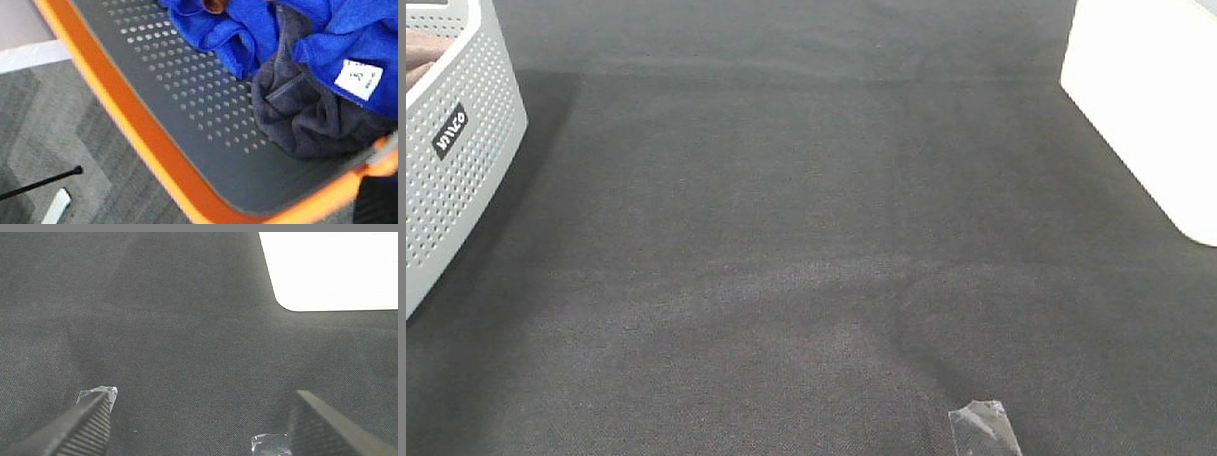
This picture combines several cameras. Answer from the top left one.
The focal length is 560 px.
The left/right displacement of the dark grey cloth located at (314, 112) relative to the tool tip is 14.0 centimetres to the right.
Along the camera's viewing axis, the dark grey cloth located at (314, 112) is 41.5 centimetres out.
